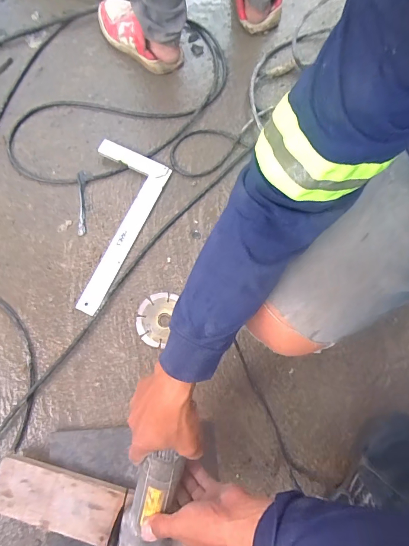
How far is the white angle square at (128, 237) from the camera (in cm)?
68.3
